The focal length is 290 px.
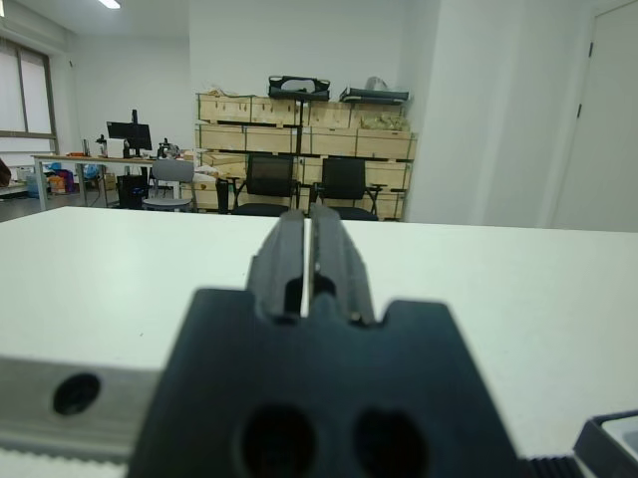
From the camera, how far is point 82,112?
4.190 meters

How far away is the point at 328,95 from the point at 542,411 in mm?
2898

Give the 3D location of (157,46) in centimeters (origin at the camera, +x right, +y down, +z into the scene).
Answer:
(-195.3, -262.9, 395.0)

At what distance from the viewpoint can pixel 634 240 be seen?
0.607m

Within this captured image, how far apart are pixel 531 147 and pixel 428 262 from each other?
8.293 ft

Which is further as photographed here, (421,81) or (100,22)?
(100,22)

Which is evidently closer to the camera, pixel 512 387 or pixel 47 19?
pixel 512 387

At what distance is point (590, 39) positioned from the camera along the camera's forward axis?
194.9 centimetres

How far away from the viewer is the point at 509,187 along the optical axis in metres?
2.349

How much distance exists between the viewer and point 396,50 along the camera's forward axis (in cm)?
283.0

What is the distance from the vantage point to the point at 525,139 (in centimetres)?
224.6

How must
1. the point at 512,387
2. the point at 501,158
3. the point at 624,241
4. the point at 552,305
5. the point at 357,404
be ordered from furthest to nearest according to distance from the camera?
the point at 501,158 > the point at 624,241 > the point at 552,305 > the point at 512,387 > the point at 357,404

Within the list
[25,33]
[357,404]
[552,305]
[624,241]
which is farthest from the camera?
[25,33]

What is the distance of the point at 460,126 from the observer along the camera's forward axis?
237.6cm

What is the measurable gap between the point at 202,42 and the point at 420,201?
2.530 meters

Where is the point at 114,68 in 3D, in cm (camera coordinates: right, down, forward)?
(-259.6, -239.1, 403.9)

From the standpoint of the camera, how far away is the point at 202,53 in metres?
2.823

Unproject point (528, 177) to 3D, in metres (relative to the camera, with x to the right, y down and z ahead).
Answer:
(1.790, -0.494, 2.304)

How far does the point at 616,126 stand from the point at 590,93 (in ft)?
1.205

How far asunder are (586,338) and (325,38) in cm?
321.4

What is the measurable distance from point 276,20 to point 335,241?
11.062 ft

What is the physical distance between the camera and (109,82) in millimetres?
4083

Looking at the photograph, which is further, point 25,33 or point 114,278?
point 25,33
